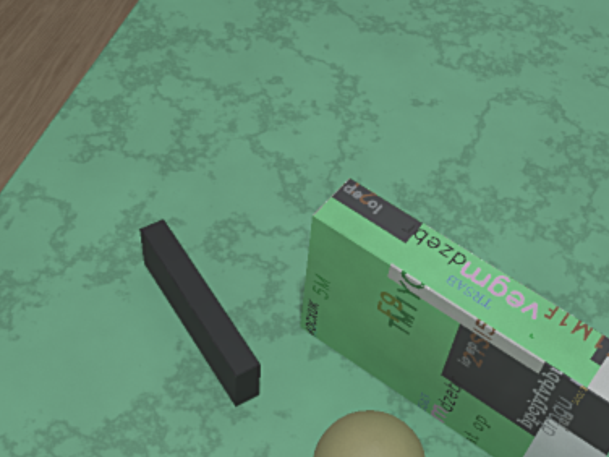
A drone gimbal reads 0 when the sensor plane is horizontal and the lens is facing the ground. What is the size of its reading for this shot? 37 degrees.
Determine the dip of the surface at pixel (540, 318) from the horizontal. 0 degrees.
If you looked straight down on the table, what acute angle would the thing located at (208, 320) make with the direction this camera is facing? 36 degrees.
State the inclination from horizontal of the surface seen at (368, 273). 90 degrees.
